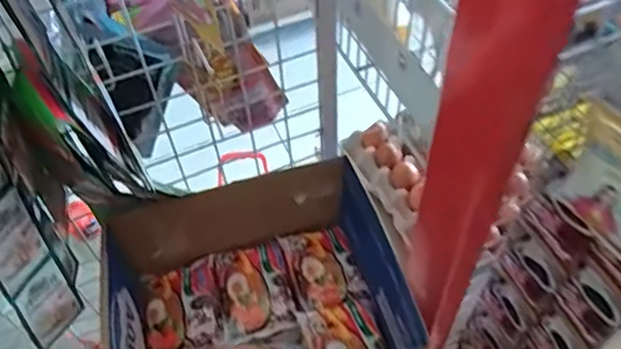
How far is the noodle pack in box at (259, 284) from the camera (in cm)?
79.4
